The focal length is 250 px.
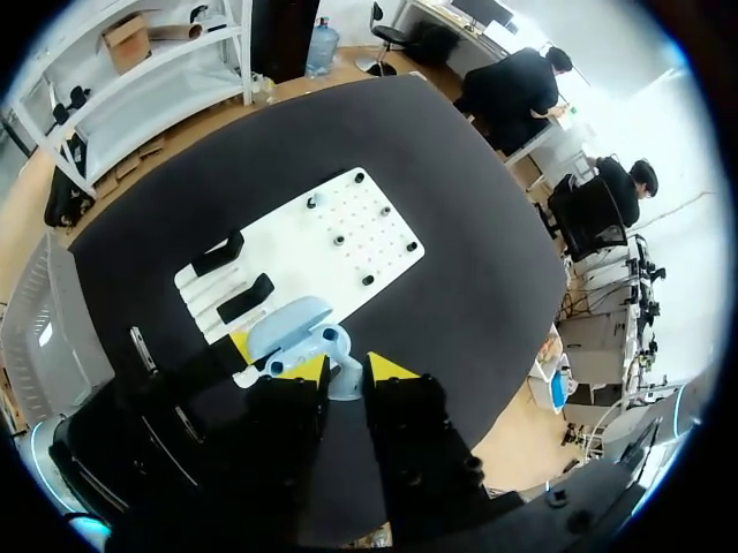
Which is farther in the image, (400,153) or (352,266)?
(400,153)

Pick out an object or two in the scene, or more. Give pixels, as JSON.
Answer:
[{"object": "small pale earbud", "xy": [344, 381]}]

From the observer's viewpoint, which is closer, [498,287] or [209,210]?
[209,210]

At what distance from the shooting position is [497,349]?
13.54 inches

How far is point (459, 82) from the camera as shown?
1907 mm

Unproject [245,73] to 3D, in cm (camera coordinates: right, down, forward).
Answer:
(-61.0, -109.2, 92.3)

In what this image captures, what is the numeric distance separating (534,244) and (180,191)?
66.8 centimetres

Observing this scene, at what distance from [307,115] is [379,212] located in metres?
0.21

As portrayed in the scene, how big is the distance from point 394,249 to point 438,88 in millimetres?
2298

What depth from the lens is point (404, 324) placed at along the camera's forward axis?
307 mm

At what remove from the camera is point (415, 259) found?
12.91 inches

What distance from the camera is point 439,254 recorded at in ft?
1.14

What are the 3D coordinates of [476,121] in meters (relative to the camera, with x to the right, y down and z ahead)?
(0.909, -1.100, 1.407)

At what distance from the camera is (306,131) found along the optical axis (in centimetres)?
33.7

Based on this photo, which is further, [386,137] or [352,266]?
[386,137]

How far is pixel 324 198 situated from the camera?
311mm

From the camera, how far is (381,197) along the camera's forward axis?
0.34 m

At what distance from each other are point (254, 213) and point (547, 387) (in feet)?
5.45
